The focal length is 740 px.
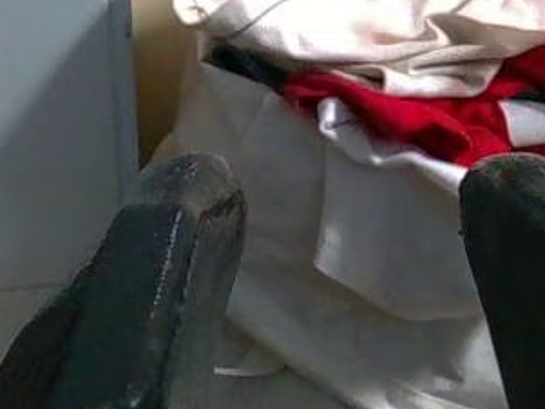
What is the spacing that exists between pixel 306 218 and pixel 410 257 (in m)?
0.048

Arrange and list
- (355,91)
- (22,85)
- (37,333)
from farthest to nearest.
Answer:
(22,85), (355,91), (37,333)

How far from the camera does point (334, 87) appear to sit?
31.0 centimetres

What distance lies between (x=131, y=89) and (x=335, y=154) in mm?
142

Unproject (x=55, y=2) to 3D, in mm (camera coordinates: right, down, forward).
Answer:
(-106, -98, 351)

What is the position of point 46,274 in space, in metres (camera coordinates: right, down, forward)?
(-0.142, 0.043, 0.474)

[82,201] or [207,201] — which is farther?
[82,201]

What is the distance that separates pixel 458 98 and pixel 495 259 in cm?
24.9

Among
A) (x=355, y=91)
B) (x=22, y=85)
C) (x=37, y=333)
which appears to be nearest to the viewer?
(x=37, y=333)

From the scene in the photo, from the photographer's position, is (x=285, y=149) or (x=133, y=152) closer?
(x=285, y=149)

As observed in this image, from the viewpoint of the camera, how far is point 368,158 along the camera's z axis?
30.5 cm

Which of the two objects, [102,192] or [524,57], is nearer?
[524,57]

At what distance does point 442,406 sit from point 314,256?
0.299 ft

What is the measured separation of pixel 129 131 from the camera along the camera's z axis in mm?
417

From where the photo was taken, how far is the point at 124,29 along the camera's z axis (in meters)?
0.373

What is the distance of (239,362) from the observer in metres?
0.365

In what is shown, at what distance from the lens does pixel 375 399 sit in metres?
0.350

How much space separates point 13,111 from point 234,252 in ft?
1.040

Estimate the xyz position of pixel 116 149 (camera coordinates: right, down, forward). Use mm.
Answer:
(-89, -32, 423)

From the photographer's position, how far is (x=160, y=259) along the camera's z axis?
0.236 ft

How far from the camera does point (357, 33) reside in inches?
12.48

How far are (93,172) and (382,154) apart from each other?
0.194m

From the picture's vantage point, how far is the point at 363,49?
31.0cm
